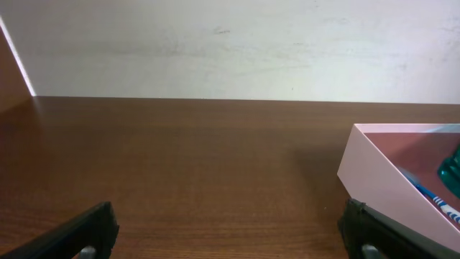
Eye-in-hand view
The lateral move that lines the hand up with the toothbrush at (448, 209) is 11.0 inches right.
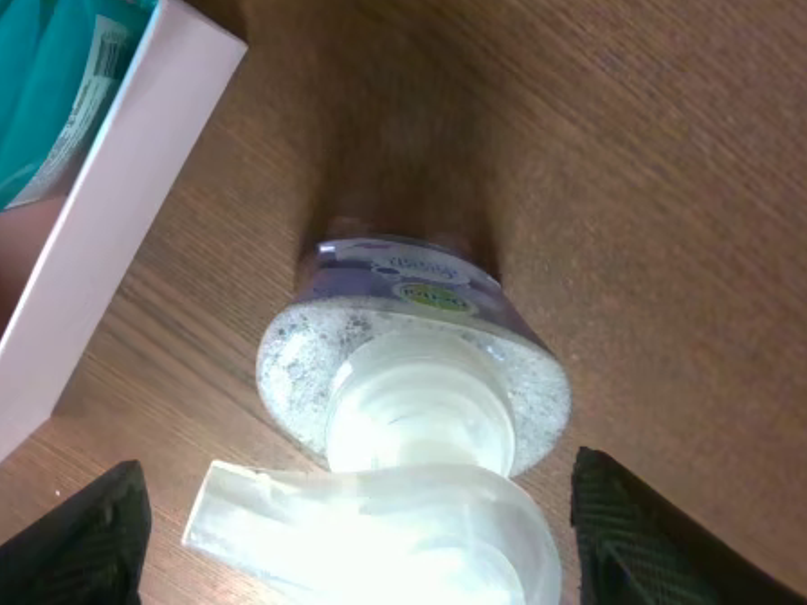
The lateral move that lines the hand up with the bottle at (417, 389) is 0.7 inches right.
